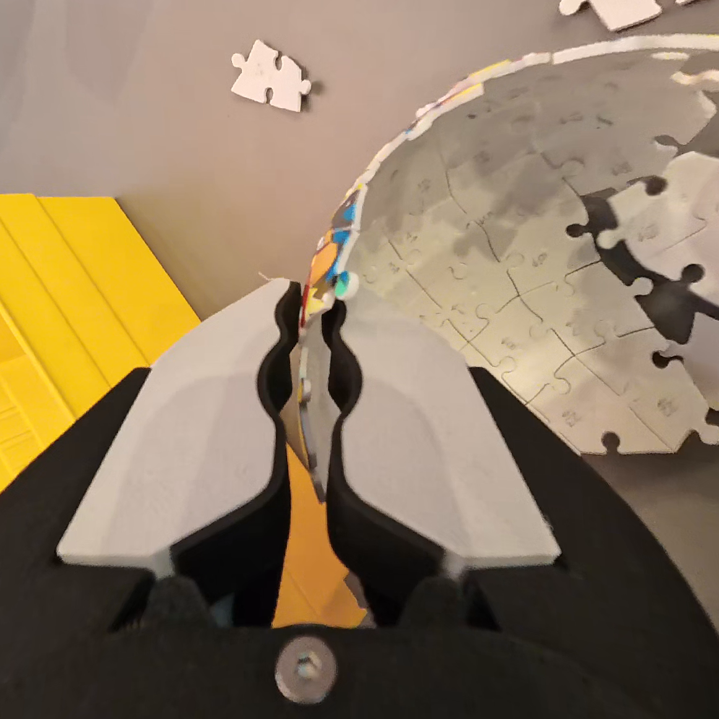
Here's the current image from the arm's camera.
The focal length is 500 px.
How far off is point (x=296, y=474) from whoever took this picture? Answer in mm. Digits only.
283
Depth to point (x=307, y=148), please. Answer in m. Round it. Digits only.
0.21
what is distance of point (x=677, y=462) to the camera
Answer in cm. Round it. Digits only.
18
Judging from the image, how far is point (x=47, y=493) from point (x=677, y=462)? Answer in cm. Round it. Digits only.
19
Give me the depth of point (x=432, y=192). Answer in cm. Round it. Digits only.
15
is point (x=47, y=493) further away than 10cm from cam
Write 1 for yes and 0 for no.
0
